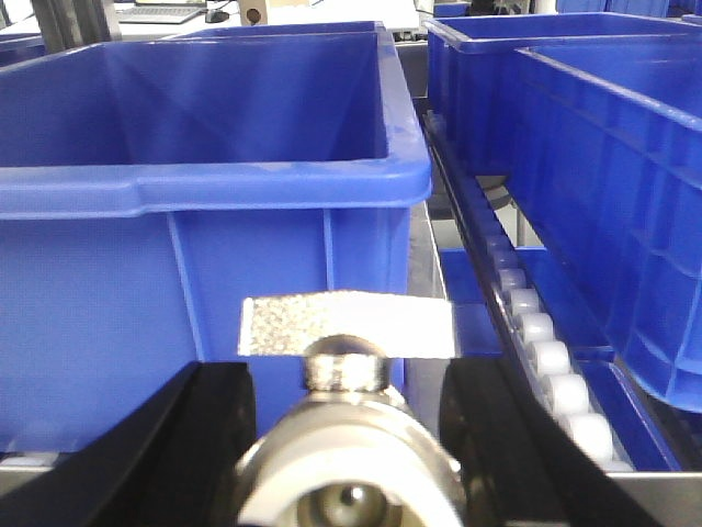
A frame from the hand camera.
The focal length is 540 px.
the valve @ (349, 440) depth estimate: 3.2 inches.
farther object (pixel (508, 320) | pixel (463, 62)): Pixel (463, 62).
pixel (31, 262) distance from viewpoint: 9.7 inches.
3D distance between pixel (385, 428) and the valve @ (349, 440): 0.3 inches.
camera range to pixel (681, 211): 11.5 inches.
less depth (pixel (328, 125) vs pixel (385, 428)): Pixel (385, 428).
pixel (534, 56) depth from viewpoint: 20.4 inches.
